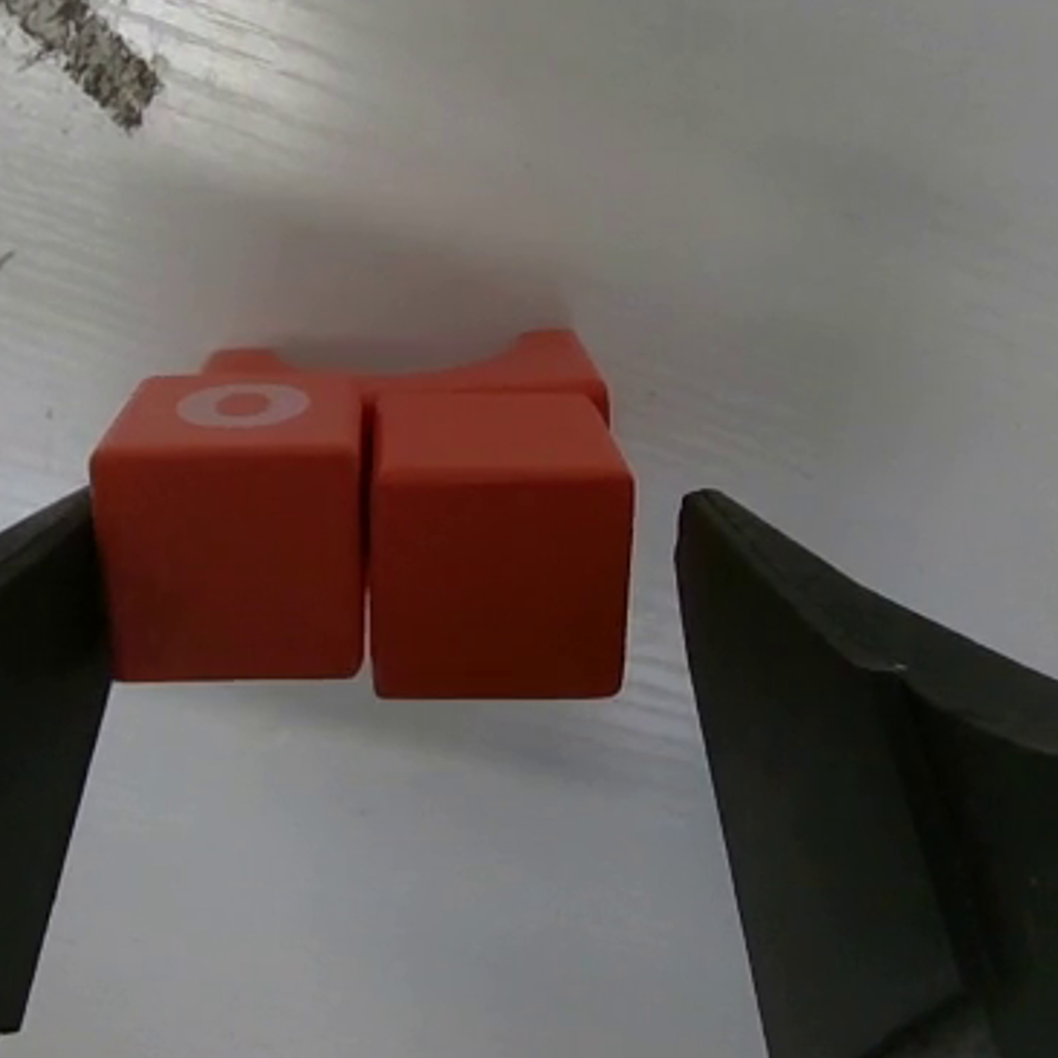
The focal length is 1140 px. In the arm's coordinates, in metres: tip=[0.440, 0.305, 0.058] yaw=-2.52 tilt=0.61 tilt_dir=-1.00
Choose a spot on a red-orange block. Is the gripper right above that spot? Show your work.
Red-orange block: at (498, 507)
Spot straight below the gripper: (400, 515)
Error right in the image ≈ 0.011 m
Error up in the image ≈ 0.010 m
Image right, in the arm's axes = (cos(yaw), sin(yaw)) = (cos(-2.52), sin(-2.52)) = (-0.813, -0.582)
Image up, in the arm's axes = (-sin(yaw), cos(yaw)) = (0.582, -0.813)
Move = error right · image right + error up · image up = 0.011 · (-0.813, -0.582) + 0.010 · (0.582, -0.813) = (-0.003, -0.015) m
New position = tip + move = (0.440, 0.305) + (-0.003, -0.015) = (0.437, 0.290) m
Distance to move = √((-0.003)² + (-0.015)²) = 0.015 m
Lined up (within 0.02 m)? 0.015 < 0.02, so yes
